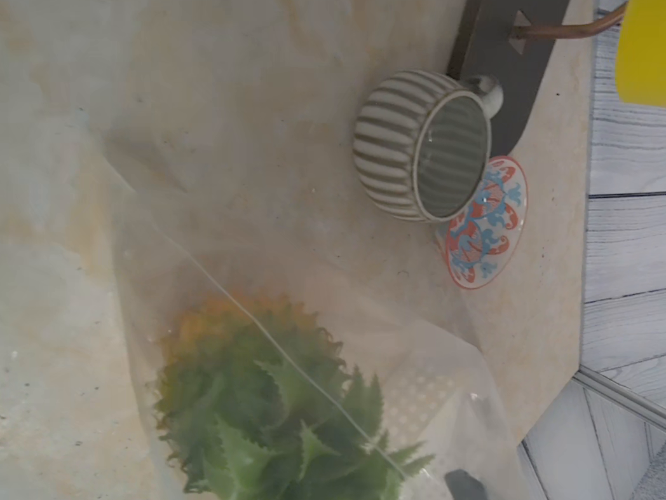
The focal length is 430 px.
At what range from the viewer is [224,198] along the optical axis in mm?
315

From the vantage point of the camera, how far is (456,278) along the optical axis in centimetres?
40.5

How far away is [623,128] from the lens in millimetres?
538

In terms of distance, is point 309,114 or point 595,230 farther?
point 595,230

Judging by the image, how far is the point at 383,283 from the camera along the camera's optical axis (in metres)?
0.424

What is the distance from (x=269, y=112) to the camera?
1.037 ft

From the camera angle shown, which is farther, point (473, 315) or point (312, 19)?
point (473, 315)

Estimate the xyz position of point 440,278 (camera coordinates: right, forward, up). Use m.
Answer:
(0.125, 0.474, -0.032)

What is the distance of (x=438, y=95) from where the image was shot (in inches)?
11.77

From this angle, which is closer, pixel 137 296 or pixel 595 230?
pixel 137 296

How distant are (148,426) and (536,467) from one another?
2.494 feet

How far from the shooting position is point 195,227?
0.310 m

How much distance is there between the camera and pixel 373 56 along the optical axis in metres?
0.349

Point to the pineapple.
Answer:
(260,401)

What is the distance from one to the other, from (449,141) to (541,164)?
24.5 cm

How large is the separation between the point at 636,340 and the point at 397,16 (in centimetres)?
70.7

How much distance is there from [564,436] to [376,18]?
81.5 cm

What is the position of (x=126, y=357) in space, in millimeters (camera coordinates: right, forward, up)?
(-134, 307, -70)
